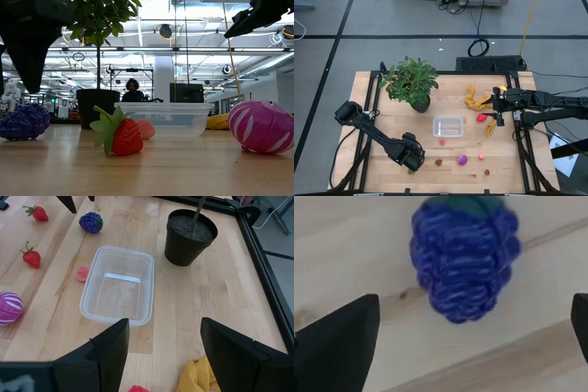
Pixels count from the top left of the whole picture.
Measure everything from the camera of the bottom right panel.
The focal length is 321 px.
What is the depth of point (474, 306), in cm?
14.0
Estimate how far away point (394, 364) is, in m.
0.17
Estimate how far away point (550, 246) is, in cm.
16.9
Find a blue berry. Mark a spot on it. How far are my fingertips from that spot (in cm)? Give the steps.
Where the fingertips would meet: pixel (479, 310), depth ≈ 11.0 cm
Blue berry: pixel (466, 252), depth ≈ 12.5 cm
Forward = object depth − fingertip depth = 12.5 − 11.0 = 1.5 cm
Right of the fingertips ≈ -0.4 cm
Down from the fingertips ≈ -2.0 cm
Straight-line distance = √(forward² + right² + down²) = √(1.5² + (-0.4)² + (-2.0)²) = 2.5 cm
